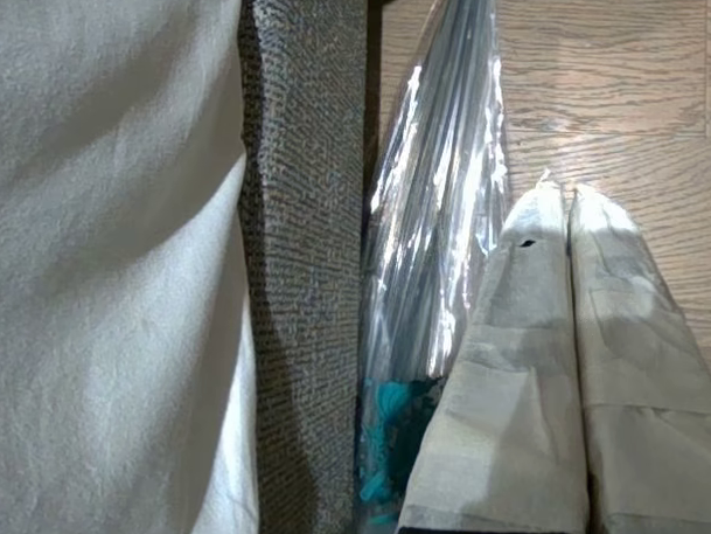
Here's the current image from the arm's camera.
1. which is deeper the spot at pixel (x=617, y=101) or the spot at pixel (x=194, y=409)
The spot at pixel (x=617, y=101).
2. Is the distance from the camera to the spot at pixel (x=169, y=296) greater than the distance to the spot at pixel (x=307, y=205)?
Nope.
3. Out of the spot at pixel (x=171, y=236) and the spot at pixel (x=588, y=157), which is closer in?
The spot at pixel (x=171, y=236).
